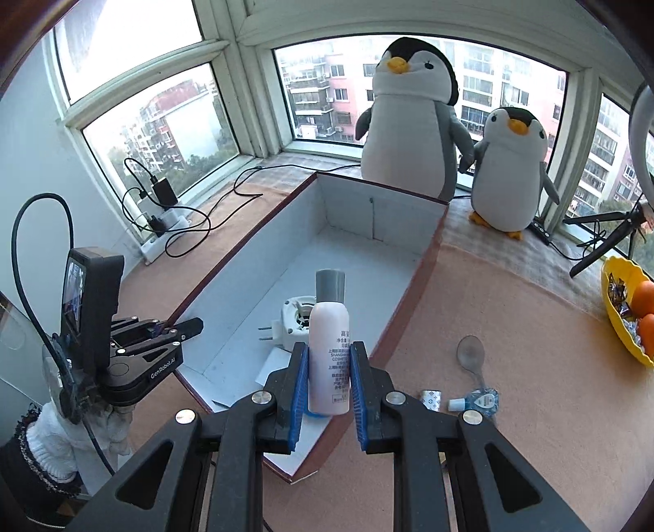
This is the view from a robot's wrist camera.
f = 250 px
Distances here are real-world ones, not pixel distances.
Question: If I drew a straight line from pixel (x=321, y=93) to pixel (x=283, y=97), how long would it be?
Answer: 0.118 m.

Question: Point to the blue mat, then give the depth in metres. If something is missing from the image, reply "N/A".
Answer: N/A

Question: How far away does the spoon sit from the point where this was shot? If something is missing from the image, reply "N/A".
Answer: 0.246 m.

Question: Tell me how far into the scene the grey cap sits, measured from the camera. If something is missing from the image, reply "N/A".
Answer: 0.123 m.

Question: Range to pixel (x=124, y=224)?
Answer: 0.398 m.

